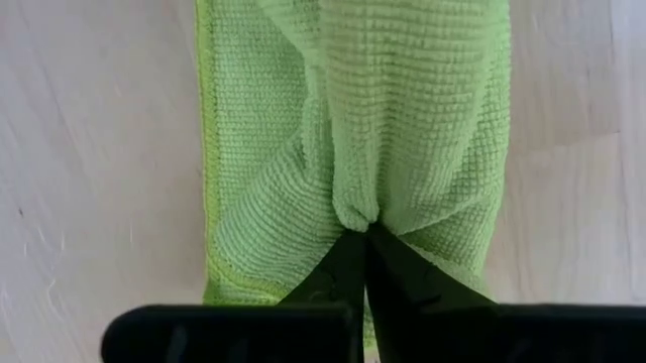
Operator: Looking at this photo, what's the depth of the point at x=192, y=42? (Unit: centimeters)
Robot: 10.3 cm
Operator: Is the lime towel near x=405, y=131 less than 20 cm from the camera?
Robot: yes
Operator: Camera distance of the point at x=201, y=270? (Unit: centimeters)
Robot: 11.6 cm
Operator: Guess how far the point at x=54, y=204 is from the lens. (Unit: centimeters)
Robot: 11.0 cm
Operator: Calculate the distance from the lime towel near x=405, y=131 to the point at x=54, y=204. (Unit: centimeters)
Robot: 11.9 cm
